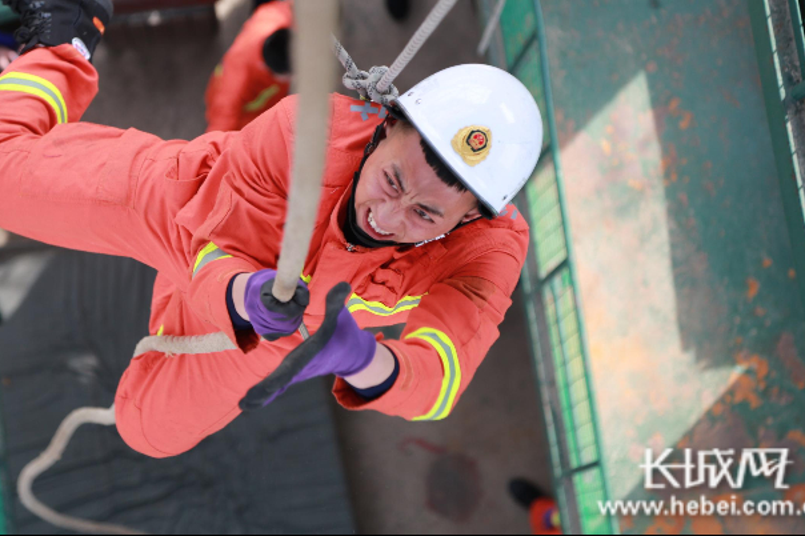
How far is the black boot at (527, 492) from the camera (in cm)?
528.9
